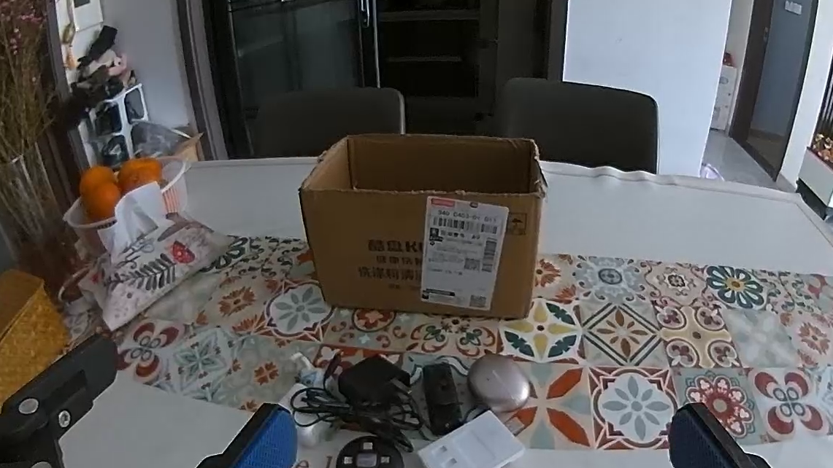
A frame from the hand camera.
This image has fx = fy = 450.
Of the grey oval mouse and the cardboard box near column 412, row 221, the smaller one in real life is the grey oval mouse.
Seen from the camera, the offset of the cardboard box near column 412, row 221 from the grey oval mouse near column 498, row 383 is 8.0 centimeters to the left, 14.5 centimeters up and 3.4 centimeters forward.
